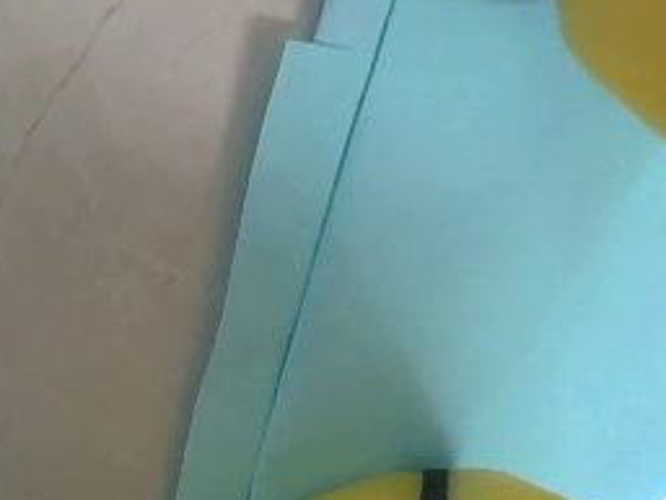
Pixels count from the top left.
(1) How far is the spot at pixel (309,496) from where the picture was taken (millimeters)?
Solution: About 90 mm.
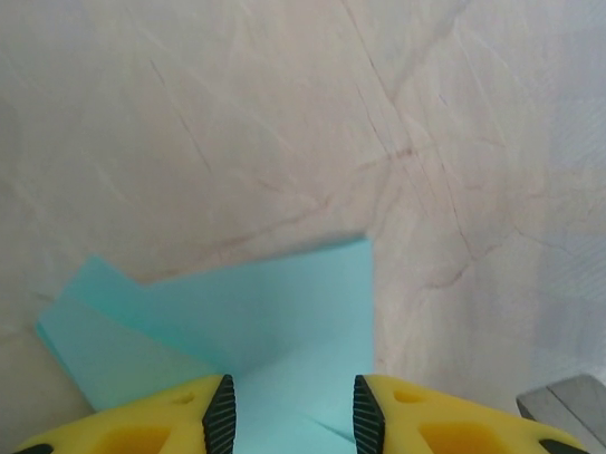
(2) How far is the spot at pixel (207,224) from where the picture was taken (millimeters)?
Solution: About 88 mm.
